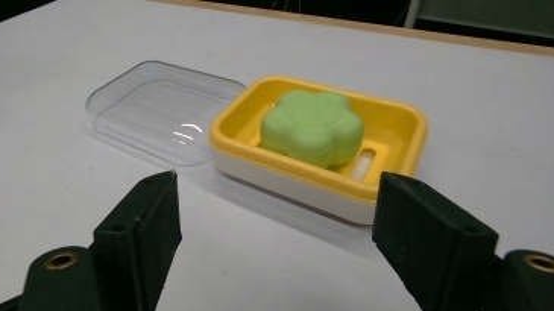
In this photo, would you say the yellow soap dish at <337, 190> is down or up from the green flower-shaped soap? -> Down
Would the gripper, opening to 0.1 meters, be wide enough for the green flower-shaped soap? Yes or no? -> Yes
